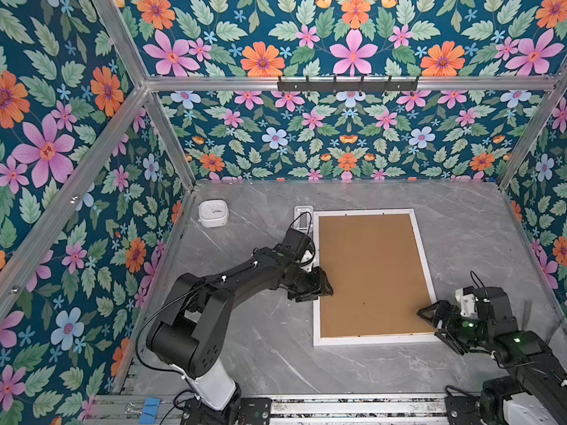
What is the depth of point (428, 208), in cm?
114.4
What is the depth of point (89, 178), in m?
0.717
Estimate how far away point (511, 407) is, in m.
0.619
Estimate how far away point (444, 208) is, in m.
1.143
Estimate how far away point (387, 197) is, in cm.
118.9
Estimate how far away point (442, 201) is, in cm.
116.5
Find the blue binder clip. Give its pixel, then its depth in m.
(148, 415), 0.756 m
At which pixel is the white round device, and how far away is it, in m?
(212, 213), 1.089 m
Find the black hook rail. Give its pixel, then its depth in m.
(389, 87), 0.935 m
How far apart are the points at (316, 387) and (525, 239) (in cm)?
83.5
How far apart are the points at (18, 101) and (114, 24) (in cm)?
34.2
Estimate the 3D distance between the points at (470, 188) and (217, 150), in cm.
92.5
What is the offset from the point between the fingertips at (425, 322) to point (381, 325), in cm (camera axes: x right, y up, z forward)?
-10.8, -1.6, 2.2
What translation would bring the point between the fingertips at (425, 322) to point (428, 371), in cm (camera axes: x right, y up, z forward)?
0.2, -11.5, -1.8
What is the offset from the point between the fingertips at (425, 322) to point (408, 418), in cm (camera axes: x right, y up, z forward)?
-6.3, -19.5, -7.8
